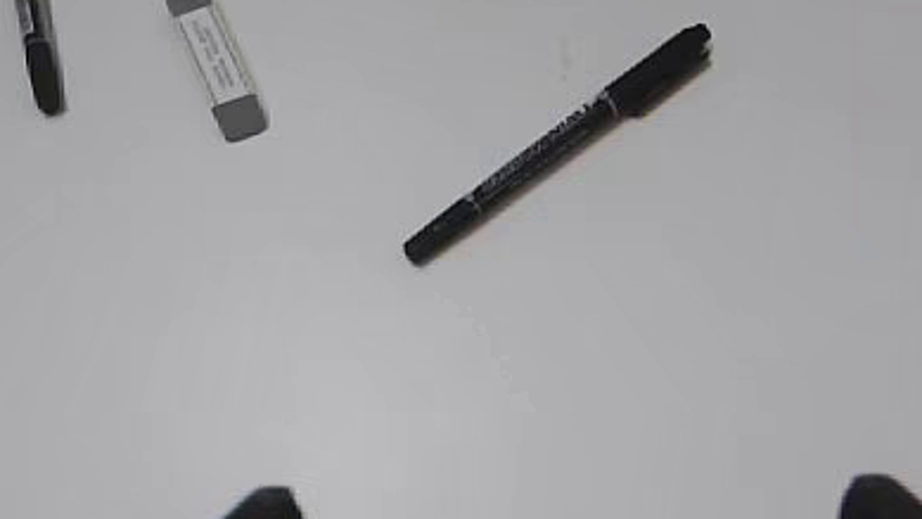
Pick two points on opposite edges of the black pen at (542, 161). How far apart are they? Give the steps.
Physical size ≈ 13.5 cm
Opposite edges: (410, 261), (709, 36)
Size in pixels = √((709 - 410)² + (261 - 36)²) = 374 px
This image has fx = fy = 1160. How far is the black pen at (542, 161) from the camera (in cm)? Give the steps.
Depth = focal length · physical size / size in pixels = 1160 · 13.5 / 374 = 41.9 cm
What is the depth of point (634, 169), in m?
0.398
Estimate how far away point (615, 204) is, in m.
0.391
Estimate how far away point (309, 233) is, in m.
0.385
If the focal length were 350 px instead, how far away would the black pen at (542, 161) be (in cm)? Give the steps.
Depth = focal length · physical size / size in pixels = 350 · 13.5 / 374 = 12.6 cm
